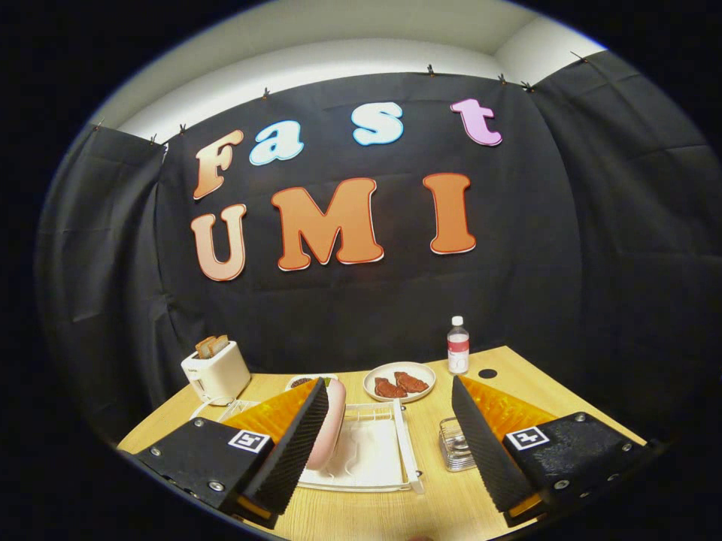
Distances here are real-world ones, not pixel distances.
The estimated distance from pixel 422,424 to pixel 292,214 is 76.5 centimeters.
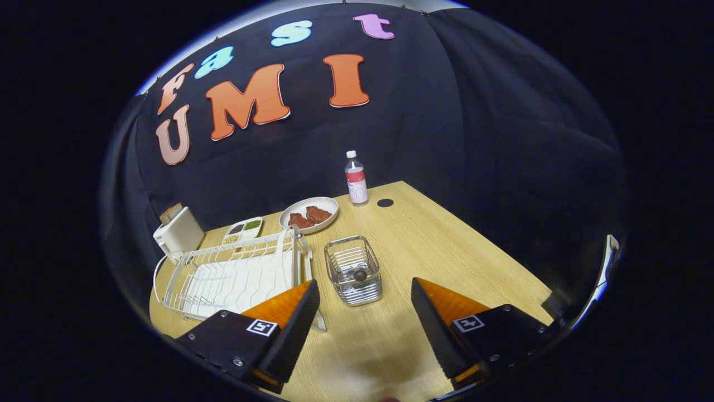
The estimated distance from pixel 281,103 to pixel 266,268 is 62.0 centimeters.
